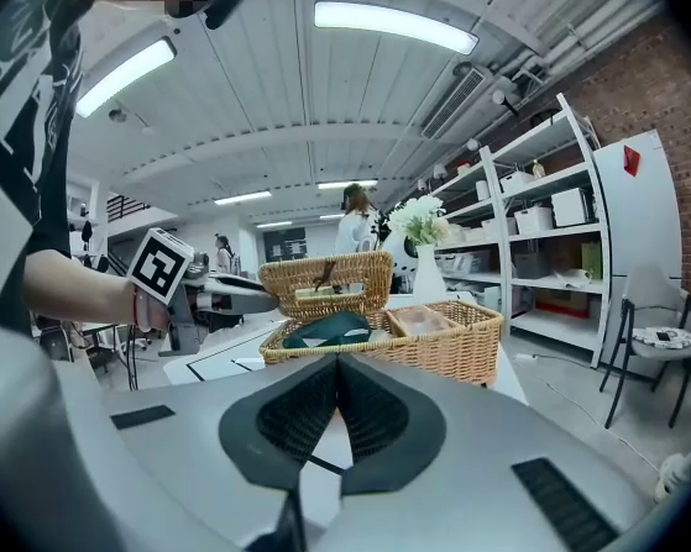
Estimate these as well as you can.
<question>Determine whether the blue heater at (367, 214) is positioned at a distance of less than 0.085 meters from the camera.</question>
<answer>Not in frame.</answer>
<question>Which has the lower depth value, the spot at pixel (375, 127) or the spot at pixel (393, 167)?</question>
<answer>spot at pixel (375, 127)</answer>
